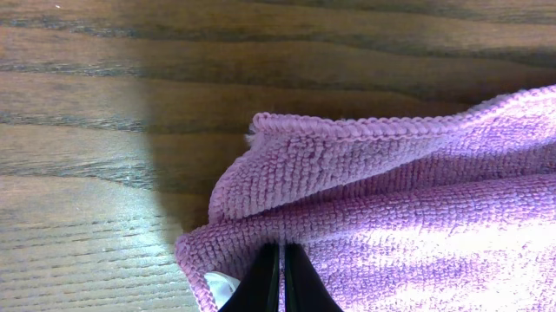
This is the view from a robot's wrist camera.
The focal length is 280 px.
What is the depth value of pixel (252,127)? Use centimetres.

8.0

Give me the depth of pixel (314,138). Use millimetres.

72

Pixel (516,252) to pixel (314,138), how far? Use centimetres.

8.9

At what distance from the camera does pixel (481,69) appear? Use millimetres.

82

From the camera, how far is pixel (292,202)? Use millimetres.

83

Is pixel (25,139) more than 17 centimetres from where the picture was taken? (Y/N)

N.

